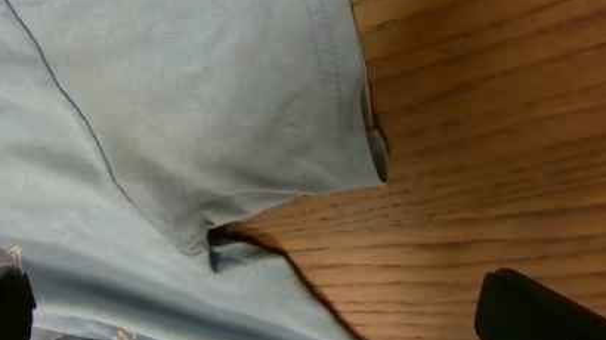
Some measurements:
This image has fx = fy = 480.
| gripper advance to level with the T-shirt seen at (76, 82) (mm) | 122 |
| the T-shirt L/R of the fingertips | left |
